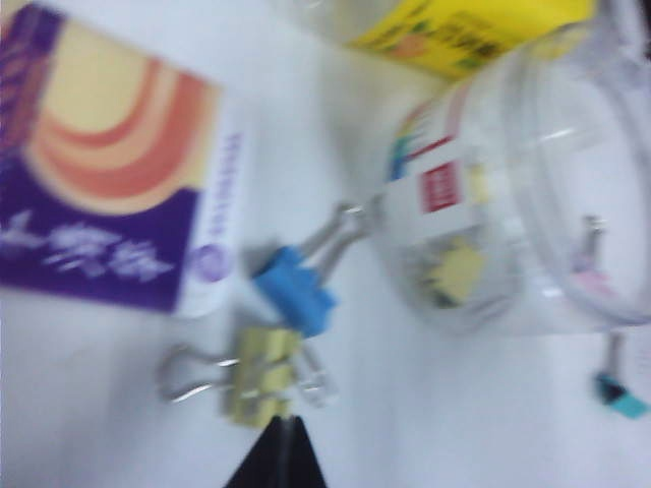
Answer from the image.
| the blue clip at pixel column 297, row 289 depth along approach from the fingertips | 1.9 inches |
